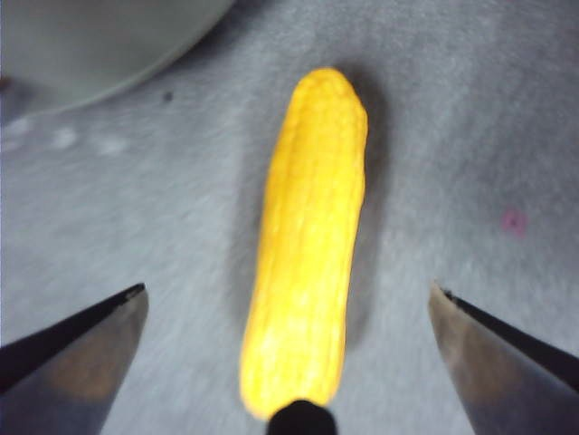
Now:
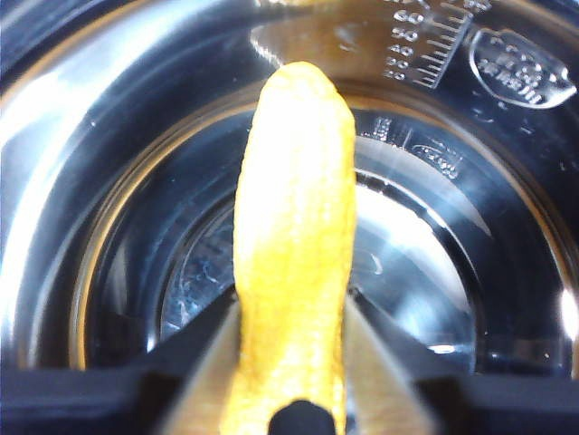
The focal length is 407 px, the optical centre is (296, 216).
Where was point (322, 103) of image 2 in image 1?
moved
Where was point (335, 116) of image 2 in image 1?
moved
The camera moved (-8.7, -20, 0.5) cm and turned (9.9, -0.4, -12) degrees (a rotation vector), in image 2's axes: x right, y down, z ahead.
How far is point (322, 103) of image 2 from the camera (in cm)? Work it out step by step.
In image 1: it moved, so can't triangulate
Depth by eye ≈ 11.2 cm
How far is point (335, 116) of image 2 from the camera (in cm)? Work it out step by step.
In image 1: it moved, so can't triangulate
Depth by eye ≈ 11.2 cm
